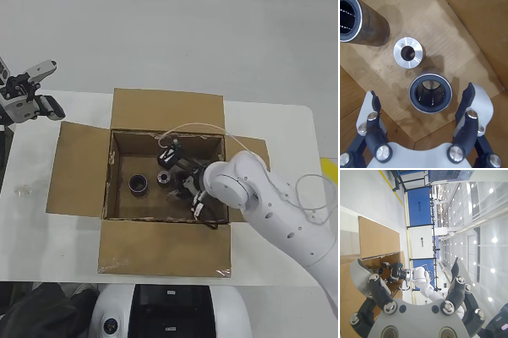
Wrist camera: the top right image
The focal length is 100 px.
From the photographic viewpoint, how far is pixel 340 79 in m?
0.17

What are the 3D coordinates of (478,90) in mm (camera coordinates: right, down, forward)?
(49, 6, 85)

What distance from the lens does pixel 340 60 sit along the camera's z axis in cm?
18.2

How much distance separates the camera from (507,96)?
151mm

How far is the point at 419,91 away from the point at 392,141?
0.12 meters

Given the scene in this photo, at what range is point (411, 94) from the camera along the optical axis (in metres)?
0.11

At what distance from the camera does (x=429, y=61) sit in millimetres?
167

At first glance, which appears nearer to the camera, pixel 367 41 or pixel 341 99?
pixel 367 41

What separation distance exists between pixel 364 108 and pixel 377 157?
0.168 feet

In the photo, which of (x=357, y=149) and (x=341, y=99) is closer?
(x=357, y=149)

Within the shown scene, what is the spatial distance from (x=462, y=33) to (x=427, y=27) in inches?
2.20

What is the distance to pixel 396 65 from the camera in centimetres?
17.5

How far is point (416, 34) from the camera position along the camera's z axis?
157 mm

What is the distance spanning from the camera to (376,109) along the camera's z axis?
9.0 centimetres

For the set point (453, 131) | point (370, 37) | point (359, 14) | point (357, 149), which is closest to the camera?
point (357, 149)

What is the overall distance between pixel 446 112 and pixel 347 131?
165 millimetres

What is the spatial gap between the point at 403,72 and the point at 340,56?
0.416 feet

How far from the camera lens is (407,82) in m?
0.18

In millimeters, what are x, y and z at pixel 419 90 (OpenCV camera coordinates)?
(-8, 9, 131)

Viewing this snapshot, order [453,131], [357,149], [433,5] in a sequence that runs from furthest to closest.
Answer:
[453,131], [433,5], [357,149]

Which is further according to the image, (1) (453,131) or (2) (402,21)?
(1) (453,131)

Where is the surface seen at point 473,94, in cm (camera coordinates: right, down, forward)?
(4.2, 0.9, 8.2)

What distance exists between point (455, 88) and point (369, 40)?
15.2cm
